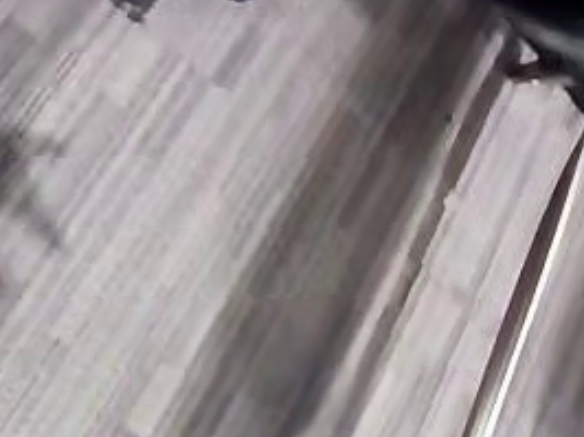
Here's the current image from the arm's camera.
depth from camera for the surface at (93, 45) About 0.617 m.
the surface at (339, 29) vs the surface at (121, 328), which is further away The surface at (339, 29).
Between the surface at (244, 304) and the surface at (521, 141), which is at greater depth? The surface at (521, 141).
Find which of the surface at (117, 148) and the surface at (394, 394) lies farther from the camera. The surface at (394, 394).
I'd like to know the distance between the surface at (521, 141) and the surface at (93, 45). About 0.647 m.
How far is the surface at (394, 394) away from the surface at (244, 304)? About 0.260 m.
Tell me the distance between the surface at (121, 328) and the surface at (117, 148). About 0.178 m.
